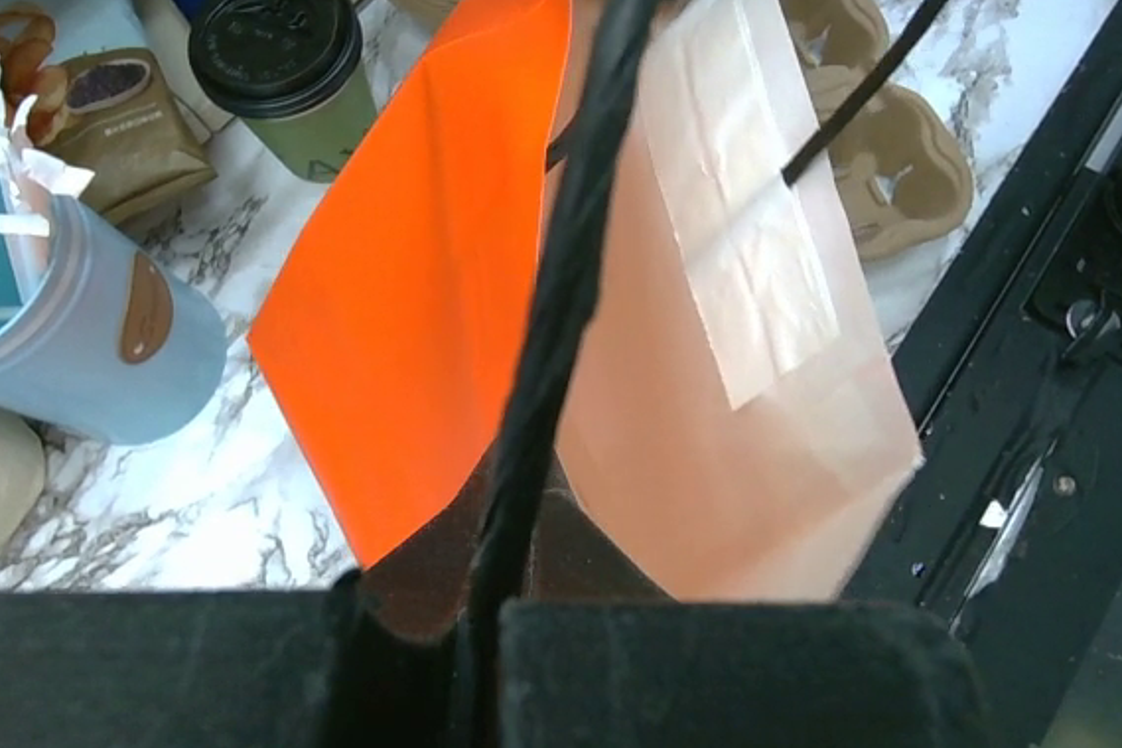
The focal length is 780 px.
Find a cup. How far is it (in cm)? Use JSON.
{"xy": [111, 358], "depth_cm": 36.8}
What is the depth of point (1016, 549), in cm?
41.5
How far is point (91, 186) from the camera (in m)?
0.438
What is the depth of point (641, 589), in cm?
8.5
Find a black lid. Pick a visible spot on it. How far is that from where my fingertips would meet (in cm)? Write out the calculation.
Where the fingertips would meet: at (524, 456), depth ≈ 14.9 cm
Black lid: at (273, 42), depth ≈ 39.1 cm
Forward = object depth - fingertip depth = 39.1 - 14.9 = 24.2 cm
Right of the fingertips ≈ -13.9 cm
Down from the fingertips ≈ -18.0 cm
Distance = √(forward² + right² + down²) = √(24.2² + (-13.9)² + (-18.0)²) = 33.2 cm
